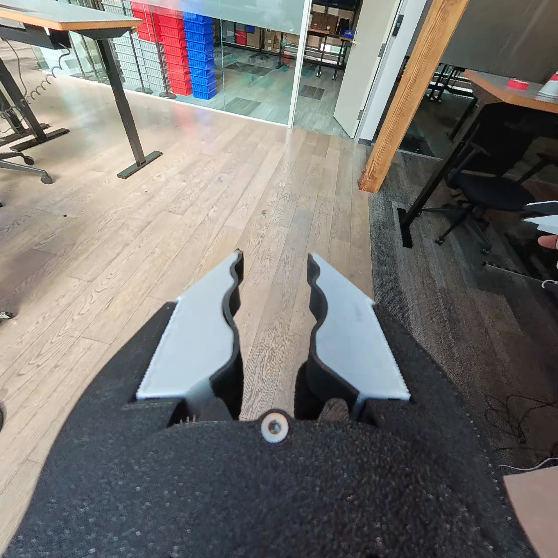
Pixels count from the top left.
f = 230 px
<question>In this photo, does the point at (543, 109) lie less than 0.5 m from the point the shot was taken from?</question>
<answer>nope</answer>
<question>nearer the camera? the point at (246, 339) or the point at (436, 313)</question>
<answer>For the point at (246, 339) versus the point at (436, 313), closer to the camera is the point at (246, 339).</answer>
<question>The point at (295, 327) — depth?</question>
<answer>The point at (295, 327) sits 1.33 m from the camera.</answer>
<question>Which of the two, the point at (486, 324) or the point at (219, 329), is further from the camera?</question>
<answer>Comparing the point at (486, 324) with the point at (219, 329), the object at greater depth is the point at (486, 324).</answer>
